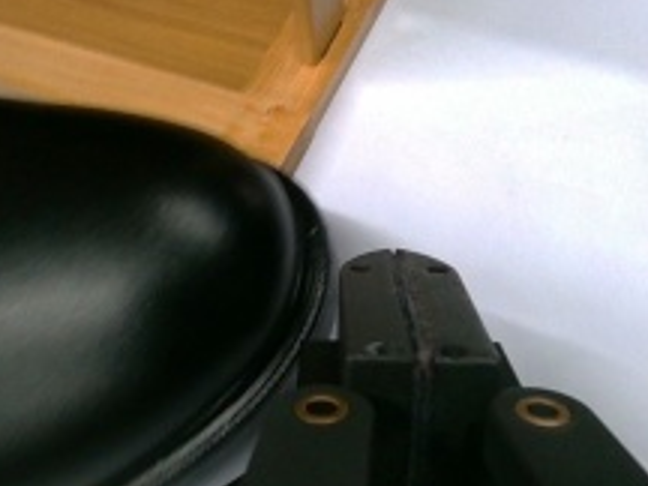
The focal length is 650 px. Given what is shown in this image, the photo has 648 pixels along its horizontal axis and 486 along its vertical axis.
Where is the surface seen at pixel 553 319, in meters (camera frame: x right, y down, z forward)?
(0.052, 0.017, 0.146)

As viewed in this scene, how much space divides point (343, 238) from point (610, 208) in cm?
6.6

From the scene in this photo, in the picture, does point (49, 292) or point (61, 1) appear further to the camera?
point (61, 1)

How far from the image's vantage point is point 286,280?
0.350 ft

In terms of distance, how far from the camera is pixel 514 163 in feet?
0.550

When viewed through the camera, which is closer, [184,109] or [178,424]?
[178,424]

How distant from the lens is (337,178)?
16.9 centimetres

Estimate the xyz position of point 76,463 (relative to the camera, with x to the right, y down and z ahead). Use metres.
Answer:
(-0.034, 0.030, 0.088)

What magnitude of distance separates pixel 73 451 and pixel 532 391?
62 millimetres

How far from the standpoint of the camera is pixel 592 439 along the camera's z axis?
0.065 meters

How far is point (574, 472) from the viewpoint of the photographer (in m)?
0.060

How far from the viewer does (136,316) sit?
4.45 inches

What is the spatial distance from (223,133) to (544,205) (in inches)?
3.25

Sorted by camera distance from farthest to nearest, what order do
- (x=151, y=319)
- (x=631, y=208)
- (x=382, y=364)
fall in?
(x=631, y=208) > (x=151, y=319) > (x=382, y=364)

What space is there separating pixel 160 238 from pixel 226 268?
0.052 ft

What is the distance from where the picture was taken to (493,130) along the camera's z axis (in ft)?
0.569

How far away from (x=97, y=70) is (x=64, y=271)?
0.091m

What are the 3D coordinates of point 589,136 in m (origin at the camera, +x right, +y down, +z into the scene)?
(0.069, -0.028, 0.170)

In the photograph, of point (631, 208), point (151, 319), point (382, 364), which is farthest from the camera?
point (631, 208)

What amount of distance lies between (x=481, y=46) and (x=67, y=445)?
0.153 meters

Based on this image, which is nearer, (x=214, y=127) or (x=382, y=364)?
(x=382, y=364)

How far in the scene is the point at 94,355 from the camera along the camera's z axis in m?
0.108

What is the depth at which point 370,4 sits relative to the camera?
0.190 metres
